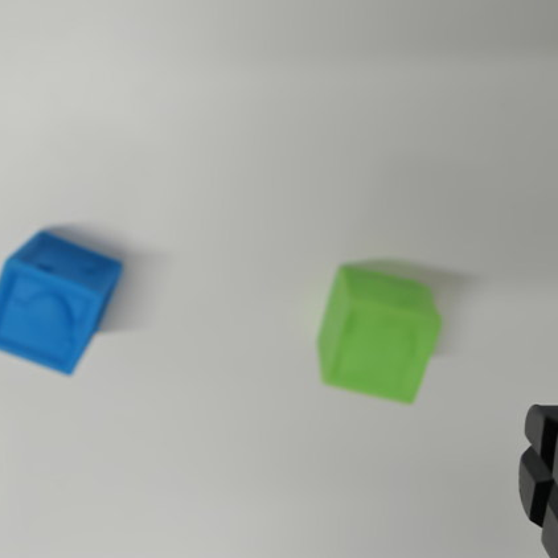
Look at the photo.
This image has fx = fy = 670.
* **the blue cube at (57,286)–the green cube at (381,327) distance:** 17.9 cm
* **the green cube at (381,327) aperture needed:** 6.5 cm
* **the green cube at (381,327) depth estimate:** 37.1 cm
